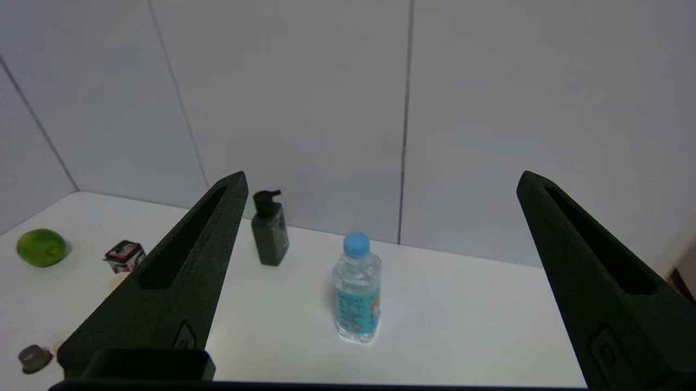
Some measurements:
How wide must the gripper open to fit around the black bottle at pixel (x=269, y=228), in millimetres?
59 mm.
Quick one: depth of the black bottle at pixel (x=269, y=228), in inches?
23.5 in.
